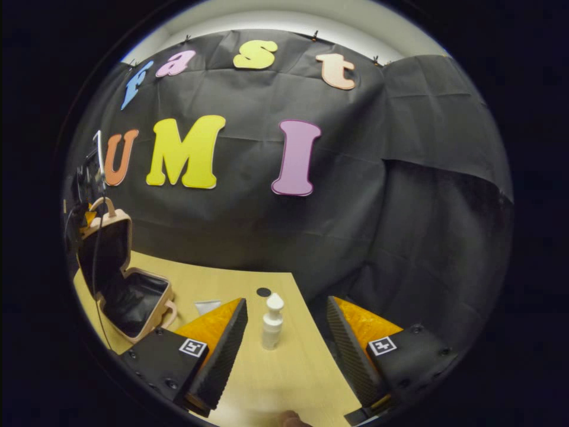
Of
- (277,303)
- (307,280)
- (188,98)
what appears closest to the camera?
(277,303)

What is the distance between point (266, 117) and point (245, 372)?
36.74 inches

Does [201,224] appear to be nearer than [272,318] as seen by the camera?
No

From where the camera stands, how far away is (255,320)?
19.80 inches

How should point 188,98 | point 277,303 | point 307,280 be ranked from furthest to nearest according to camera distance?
point 307,280 > point 188,98 > point 277,303

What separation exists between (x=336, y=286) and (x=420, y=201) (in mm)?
640

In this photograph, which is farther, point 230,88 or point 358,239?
point 358,239

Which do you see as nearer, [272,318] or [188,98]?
[272,318]

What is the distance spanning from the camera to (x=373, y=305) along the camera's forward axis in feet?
2.71

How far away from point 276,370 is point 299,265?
569 millimetres

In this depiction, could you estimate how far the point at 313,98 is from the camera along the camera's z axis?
2.299 ft

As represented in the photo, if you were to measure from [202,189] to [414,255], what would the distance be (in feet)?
3.06

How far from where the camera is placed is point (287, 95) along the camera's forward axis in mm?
681

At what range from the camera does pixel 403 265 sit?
73.5cm

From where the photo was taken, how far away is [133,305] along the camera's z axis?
371 mm

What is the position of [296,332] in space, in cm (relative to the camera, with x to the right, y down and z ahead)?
(3.8, 39.6, 47.6)

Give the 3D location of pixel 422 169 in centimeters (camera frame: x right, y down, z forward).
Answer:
(60.1, -23.8, 68.3)

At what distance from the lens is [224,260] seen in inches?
30.79

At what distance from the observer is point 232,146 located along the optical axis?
0.69 meters

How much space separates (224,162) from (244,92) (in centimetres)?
35.4

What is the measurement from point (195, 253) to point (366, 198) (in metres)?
0.82

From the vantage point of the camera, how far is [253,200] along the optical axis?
2.439ft

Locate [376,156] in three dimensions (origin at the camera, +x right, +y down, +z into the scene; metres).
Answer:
(0.442, -0.326, 0.842)
